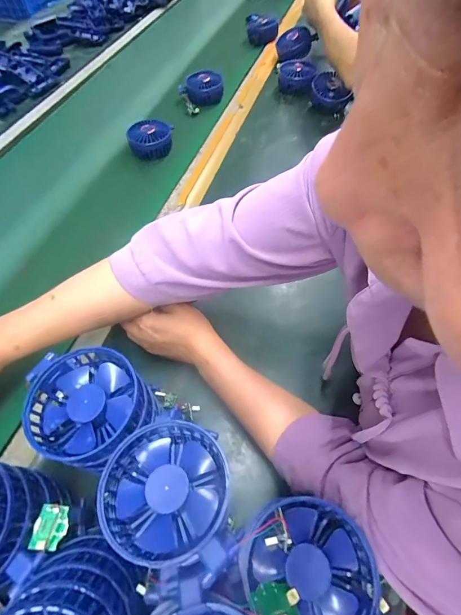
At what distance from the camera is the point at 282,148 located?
69.5 centimetres

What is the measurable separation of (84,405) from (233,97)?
30.82 inches

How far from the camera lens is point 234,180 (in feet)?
2.113

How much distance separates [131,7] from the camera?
106.0 centimetres

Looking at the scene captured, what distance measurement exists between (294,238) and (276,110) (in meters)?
0.580

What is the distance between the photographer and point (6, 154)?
691mm

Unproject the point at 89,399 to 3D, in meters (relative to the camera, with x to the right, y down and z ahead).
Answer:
(-0.115, 0.075, 0.279)

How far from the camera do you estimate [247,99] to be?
793 millimetres

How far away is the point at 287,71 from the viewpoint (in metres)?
0.789

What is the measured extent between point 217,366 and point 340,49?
0.653m

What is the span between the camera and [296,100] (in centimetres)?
76.5

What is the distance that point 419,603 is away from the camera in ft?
0.705

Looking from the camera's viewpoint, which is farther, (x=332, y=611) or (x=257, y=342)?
(x=257, y=342)

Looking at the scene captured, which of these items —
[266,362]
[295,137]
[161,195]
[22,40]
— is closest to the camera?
[266,362]

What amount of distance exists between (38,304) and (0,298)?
39.1 cm

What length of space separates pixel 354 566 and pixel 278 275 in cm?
24.9

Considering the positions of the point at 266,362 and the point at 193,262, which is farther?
the point at 266,362

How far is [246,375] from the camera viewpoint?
382 millimetres

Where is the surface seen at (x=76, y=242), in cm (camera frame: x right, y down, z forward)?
(-32.9, -14.0, 73.1)

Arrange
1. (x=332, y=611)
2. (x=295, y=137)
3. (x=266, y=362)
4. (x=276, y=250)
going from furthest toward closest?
1. (x=295, y=137)
2. (x=266, y=362)
3. (x=276, y=250)
4. (x=332, y=611)

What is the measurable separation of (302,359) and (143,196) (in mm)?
532

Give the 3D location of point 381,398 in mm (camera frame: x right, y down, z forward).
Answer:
(118, 71, 267)

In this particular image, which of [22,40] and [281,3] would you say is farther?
[281,3]
